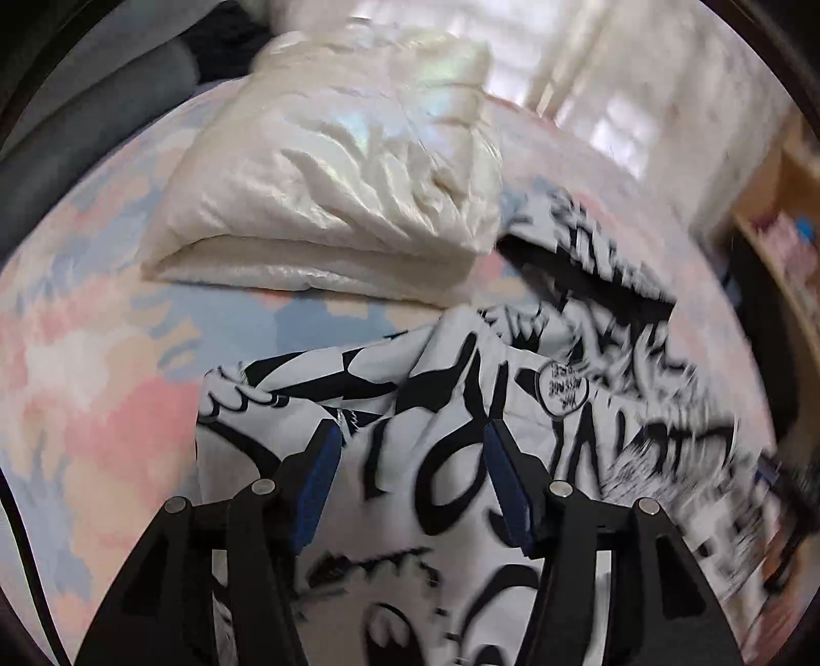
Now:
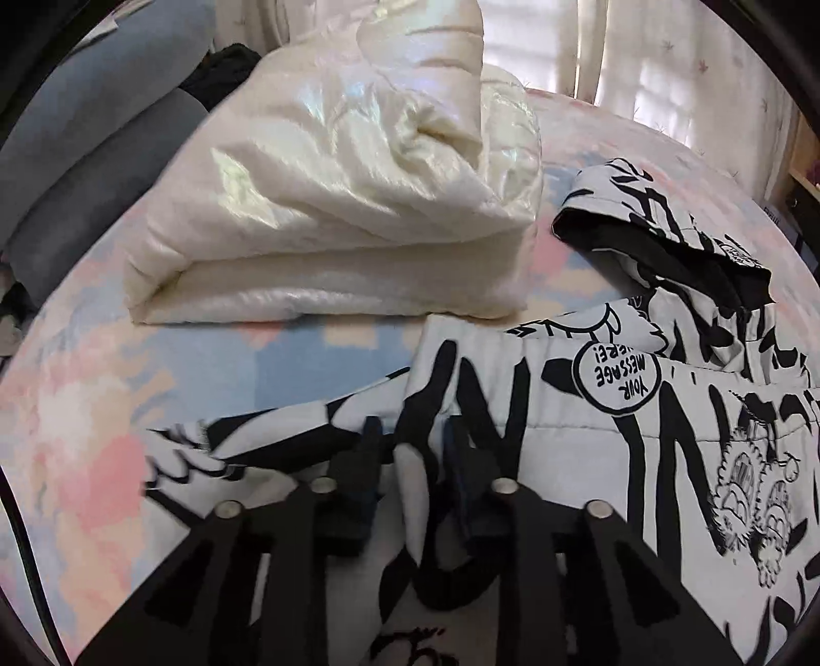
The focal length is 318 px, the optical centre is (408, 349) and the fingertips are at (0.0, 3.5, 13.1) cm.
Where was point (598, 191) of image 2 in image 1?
[537, 223]
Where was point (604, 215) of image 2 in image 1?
[537, 245]
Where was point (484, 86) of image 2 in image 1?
[472, 131]
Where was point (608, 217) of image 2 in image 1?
[540, 247]
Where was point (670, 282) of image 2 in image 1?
[578, 294]
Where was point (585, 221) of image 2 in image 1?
[521, 245]
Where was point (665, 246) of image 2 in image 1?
[581, 273]
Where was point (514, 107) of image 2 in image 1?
[491, 152]
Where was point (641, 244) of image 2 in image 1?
[562, 268]
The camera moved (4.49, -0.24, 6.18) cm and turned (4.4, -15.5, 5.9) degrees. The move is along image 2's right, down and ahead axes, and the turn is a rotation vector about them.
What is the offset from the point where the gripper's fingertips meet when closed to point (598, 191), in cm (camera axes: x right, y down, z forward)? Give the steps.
Match in image 1: (537, 223)
Lens distortion: too large to triangulate
Depth ≈ 19.9 cm
Right of the camera ≈ 15.3 cm
Down from the camera ≈ -12.7 cm
Offset = (right, down, depth) - fingertips = (15.3, -12.7, 19.9) - (0.0, 3.5, 13.1) = (15.3, -16.2, 6.8) cm
Would closing now pinch that exact spot? no
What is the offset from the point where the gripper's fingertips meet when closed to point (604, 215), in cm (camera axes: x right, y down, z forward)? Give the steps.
Match in image 1: (537, 245)
Lens distortion: too large to triangulate
Depth ≈ 18.9 cm
Right of the camera ≈ 14.7 cm
Down from the camera ≈ -10.0 cm
Offset = (right, down, depth) - fingertips = (14.7, -10.0, 18.9) - (0.0, 3.5, 13.1) = (14.7, -13.5, 5.8) cm
Would closing now pinch that exact spot? no
